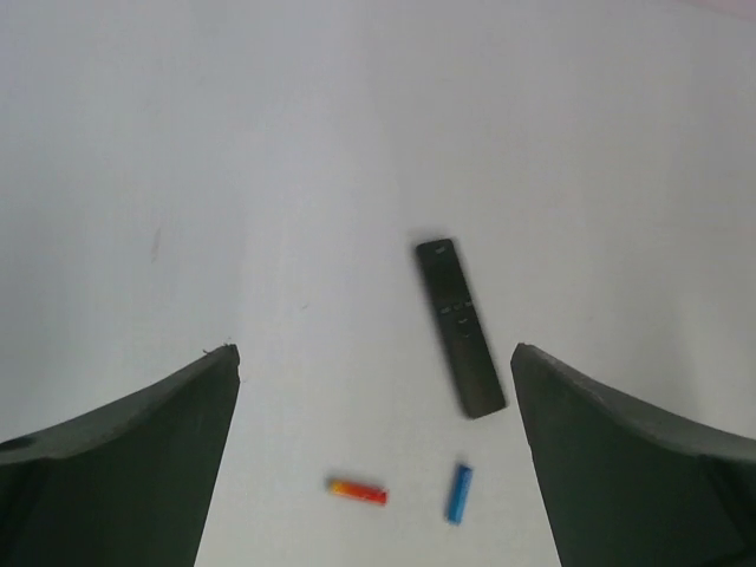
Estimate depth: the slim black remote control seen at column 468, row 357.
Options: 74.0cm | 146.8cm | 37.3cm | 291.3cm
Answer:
37.3cm
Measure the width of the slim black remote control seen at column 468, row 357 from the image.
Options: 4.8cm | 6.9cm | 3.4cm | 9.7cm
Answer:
3.4cm
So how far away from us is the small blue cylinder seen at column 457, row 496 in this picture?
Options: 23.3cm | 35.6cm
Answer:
35.6cm
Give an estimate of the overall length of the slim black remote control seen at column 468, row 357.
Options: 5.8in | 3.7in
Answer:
5.8in
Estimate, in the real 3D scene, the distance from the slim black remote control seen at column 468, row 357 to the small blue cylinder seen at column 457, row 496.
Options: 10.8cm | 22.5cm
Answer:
10.8cm
